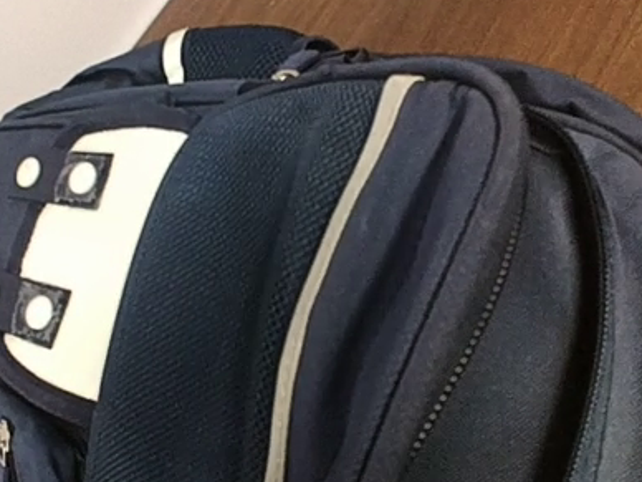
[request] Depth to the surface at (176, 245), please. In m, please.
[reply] about 0.178 meters
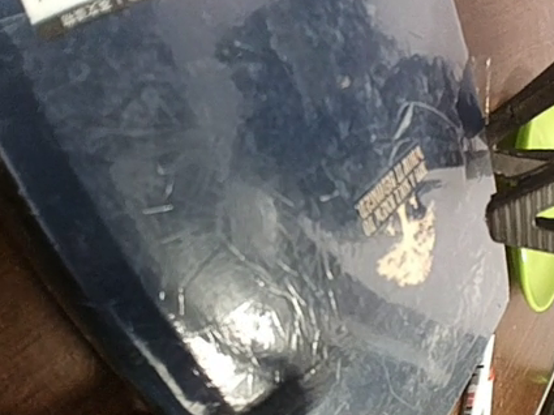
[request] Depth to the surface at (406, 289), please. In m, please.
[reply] about 0.119 meters
